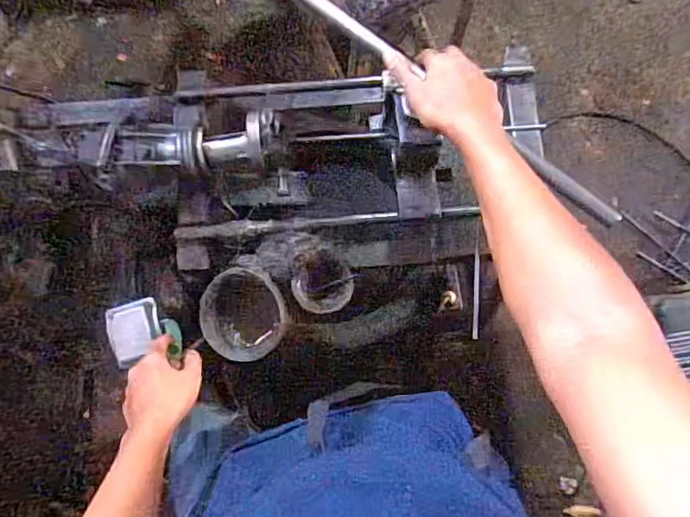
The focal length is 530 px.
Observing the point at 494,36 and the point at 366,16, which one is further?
the point at 494,36

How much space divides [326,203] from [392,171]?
10.0 cm

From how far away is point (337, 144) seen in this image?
69.6cm

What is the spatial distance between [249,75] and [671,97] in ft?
4.077

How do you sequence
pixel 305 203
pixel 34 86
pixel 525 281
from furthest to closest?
1. pixel 34 86
2. pixel 305 203
3. pixel 525 281

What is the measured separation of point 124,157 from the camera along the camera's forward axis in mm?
693

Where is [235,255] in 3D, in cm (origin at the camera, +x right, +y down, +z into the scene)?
(-15.0, -0.4, 74.5)

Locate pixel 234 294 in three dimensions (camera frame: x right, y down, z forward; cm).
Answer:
(-15.4, 5.0, 75.6)

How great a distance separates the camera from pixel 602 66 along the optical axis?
148.9cm

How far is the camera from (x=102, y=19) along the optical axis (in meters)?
1.572

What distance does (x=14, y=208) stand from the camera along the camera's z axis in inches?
29.09

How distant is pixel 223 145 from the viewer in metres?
0.690

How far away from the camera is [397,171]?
0.708 metres

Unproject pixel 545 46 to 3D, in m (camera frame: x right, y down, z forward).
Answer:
(0.601, -0.637, 1.522)

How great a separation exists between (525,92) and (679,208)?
0.945m

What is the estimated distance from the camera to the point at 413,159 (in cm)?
69.7

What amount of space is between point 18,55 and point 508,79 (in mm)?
1467

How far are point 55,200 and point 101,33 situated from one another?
3.500 feet

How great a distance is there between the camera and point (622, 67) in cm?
148.1

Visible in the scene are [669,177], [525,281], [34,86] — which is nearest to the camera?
[525,281]

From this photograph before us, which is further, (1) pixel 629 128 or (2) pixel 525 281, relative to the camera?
(1) pixel 629 128

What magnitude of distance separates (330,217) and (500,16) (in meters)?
1.122

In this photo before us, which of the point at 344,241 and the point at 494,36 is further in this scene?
the point at 494,36
